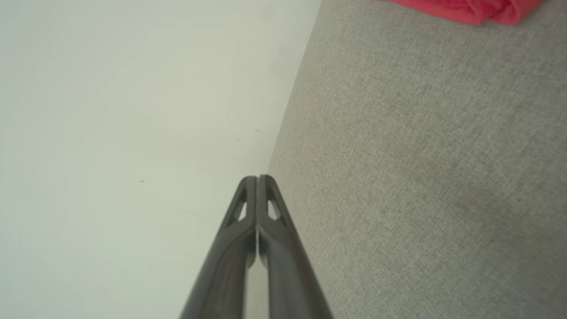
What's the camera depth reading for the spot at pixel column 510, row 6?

13.7 cm

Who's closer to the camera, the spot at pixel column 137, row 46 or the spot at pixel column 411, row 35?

The spot at pixel column 411, row 35

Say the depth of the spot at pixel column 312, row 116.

34.9 cm

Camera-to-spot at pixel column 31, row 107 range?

46.1 cm

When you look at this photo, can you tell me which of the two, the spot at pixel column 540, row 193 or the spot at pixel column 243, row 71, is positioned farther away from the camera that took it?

The spot at pixel column 243, row 71

